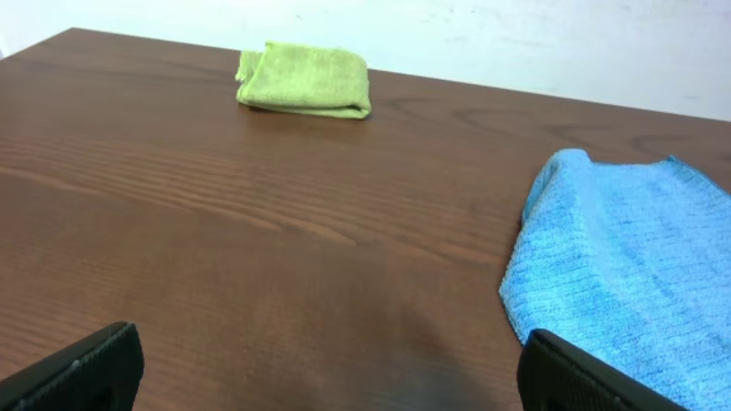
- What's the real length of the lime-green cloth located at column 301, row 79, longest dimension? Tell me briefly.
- Looks like 15.7 centimetres.
